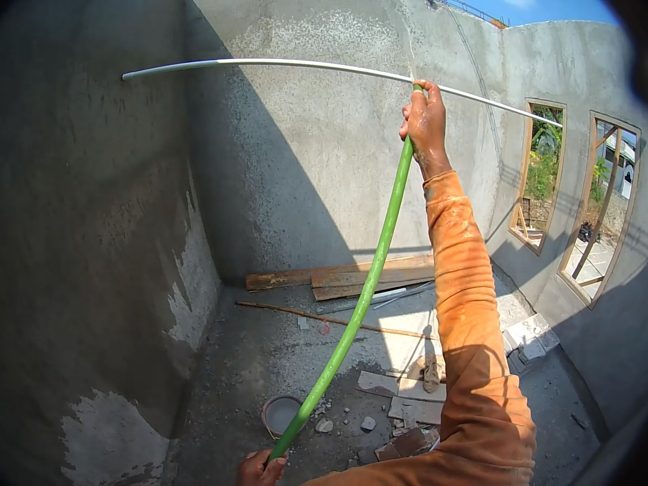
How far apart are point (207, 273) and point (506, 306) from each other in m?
3.116

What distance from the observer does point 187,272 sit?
1.669 metres

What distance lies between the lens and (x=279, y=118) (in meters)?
1.846

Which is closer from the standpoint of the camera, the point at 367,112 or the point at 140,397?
the point at 140,397

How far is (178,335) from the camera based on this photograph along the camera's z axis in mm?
1419

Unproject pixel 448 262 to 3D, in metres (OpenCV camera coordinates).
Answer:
(0.184, 0.028, 0.334)

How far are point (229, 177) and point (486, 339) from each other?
2149mm

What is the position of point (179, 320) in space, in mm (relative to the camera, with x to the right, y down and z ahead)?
(-1002, 549, 1474)

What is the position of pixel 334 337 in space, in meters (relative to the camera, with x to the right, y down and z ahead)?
(0.100, 0.794, 2.004)

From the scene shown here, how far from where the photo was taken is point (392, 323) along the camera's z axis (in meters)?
2.157

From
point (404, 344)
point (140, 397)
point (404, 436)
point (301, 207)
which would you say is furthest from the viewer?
point (301, 207)

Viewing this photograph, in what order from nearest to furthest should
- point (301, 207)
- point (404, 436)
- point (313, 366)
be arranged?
point (404, 436), point (313, 366), point (301, 207)

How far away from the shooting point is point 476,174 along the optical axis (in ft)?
7.847

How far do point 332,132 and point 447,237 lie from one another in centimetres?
187.5

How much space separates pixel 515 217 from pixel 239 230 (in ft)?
10.106

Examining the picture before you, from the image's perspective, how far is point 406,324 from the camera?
212.5 cm

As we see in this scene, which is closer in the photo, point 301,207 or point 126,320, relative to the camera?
point 126,320

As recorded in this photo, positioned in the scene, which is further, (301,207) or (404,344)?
(301,207)

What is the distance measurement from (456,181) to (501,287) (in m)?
3.011

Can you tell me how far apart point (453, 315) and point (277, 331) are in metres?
2.002

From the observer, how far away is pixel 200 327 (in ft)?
5.842

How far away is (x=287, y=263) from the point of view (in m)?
2.500

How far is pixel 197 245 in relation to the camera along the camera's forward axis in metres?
1.918
